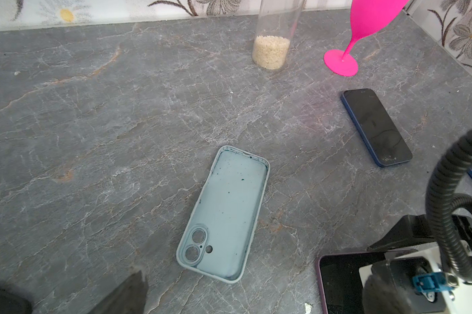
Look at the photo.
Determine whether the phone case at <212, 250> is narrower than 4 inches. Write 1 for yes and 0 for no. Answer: 1
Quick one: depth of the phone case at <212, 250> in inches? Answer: 9.9 inches
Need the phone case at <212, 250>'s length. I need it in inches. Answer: 6.0 inches
